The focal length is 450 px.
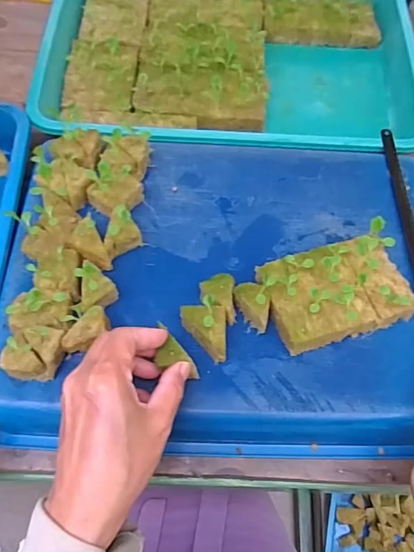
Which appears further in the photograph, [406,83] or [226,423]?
[406,83]

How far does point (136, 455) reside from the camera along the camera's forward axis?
0.250 meters

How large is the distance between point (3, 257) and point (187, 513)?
402mm

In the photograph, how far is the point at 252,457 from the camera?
0.348 m

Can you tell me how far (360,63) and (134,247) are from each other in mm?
403

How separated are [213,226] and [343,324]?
146 mm

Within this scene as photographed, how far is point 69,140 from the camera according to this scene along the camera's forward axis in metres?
0.415

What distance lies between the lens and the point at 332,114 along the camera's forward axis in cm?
54.5

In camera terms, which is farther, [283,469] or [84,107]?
[84,107]

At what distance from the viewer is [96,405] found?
254 mm

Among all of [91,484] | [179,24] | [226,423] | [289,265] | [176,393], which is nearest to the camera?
[91,484]

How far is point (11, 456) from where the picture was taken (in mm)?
344

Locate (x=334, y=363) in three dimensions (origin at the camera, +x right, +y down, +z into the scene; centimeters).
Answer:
(10.1, 7.0, 33.9)

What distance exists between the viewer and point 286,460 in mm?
344

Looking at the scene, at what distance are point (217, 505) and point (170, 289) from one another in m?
0.338

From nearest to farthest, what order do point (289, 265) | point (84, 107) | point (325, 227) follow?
1. point (289, 265)
2. point (325, 227)
3. point (84, 107)

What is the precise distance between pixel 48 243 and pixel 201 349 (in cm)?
15.3

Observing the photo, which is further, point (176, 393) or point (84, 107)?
point (84, 107)

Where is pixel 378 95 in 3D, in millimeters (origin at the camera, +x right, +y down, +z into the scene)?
(206, -211, 559)

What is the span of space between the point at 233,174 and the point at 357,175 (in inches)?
4.73

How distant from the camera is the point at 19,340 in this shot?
327mm

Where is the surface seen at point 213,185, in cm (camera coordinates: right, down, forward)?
(0.7, -8.2, 43.3)

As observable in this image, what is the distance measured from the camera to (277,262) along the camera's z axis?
36.9 cm
